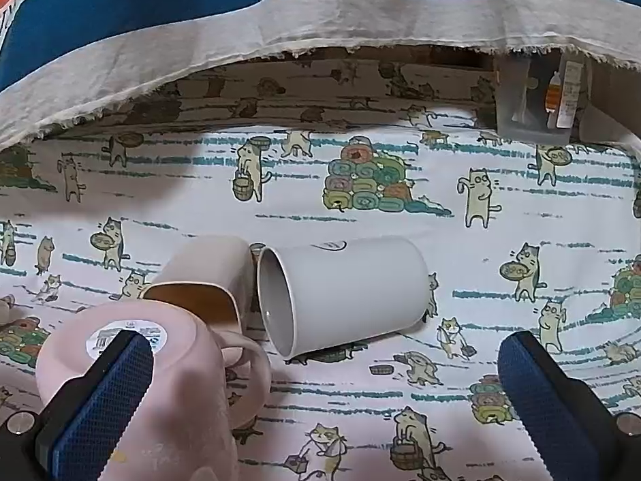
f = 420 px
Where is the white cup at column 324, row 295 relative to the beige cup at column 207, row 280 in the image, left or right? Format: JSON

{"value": "right"}

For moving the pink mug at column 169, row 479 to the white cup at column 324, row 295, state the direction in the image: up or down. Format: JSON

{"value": "up"}

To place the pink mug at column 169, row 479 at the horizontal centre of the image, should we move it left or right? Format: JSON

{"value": "right"}

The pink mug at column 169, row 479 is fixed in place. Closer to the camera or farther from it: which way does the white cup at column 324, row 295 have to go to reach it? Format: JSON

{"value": "closer"}

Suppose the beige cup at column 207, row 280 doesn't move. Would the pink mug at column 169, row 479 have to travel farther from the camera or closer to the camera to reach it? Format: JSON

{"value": "farther"}

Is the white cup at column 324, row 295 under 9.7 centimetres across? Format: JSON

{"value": true}

